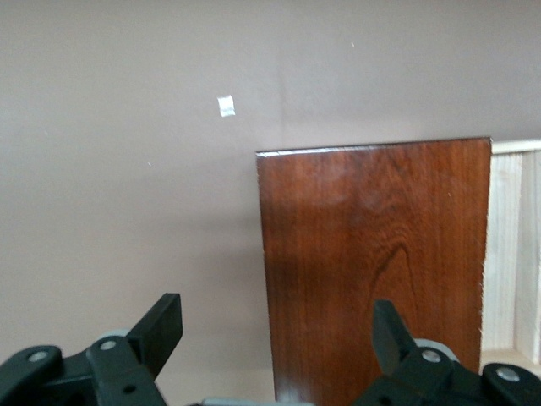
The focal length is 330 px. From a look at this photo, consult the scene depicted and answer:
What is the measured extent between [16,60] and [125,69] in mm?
182

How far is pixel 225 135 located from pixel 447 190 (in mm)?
353

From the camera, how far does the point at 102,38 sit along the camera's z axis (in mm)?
532

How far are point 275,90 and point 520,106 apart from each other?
407mm

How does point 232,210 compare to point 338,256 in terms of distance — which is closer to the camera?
point 338,256

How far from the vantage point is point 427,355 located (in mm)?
95

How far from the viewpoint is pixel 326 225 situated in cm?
36.8

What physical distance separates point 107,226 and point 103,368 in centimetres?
56.1

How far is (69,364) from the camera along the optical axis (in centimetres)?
9.8

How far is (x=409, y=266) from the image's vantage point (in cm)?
37.7

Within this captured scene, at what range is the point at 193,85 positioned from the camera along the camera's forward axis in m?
0.543

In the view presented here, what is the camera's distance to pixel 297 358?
0.399 metres

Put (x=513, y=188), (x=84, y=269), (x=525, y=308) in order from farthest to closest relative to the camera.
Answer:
(x=84, y=269)
(x=525, y=308)
(x=513, y=188)

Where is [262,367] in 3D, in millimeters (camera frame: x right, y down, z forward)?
(-21, 315, 638)

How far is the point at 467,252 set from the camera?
0.373 metres

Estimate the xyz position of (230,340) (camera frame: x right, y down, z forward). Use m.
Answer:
(-0.082, 0.257, 0.628)

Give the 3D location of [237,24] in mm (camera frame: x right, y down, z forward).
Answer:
(-58, -294, 525)

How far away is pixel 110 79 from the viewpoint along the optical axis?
543 mm

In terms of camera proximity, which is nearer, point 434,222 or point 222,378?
point 434,222

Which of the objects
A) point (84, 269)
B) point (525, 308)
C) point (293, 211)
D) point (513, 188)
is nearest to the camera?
point (293, 211)

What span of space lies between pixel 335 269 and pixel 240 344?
13.59 inches

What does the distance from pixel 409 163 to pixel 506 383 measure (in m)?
0.299
